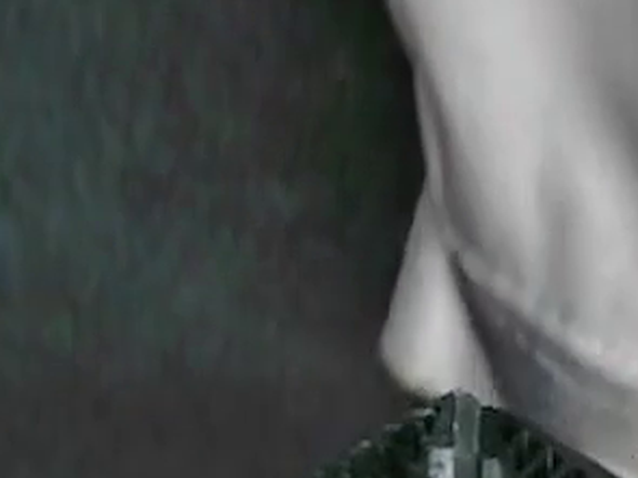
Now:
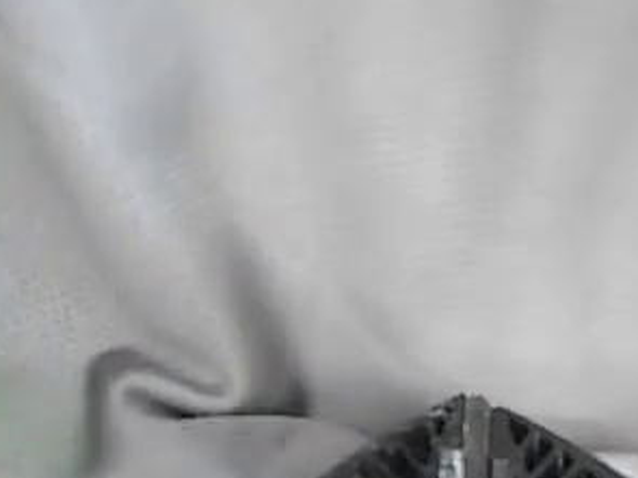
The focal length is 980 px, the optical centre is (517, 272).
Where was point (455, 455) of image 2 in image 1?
moved
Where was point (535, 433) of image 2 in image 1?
moved
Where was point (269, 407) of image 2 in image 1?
out of view
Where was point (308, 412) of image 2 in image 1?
out of view
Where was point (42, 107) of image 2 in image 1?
out of view
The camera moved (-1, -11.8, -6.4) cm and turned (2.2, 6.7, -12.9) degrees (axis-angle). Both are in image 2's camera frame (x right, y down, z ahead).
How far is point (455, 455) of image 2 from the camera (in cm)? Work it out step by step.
Match in image 1: it moved, so can't triangulate
Estimated depth ≈ 12.2 cm
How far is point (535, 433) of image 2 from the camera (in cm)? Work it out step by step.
Match in image 1: it moved, so can't triangulate
Estimated depth ≈ 12.2 cm
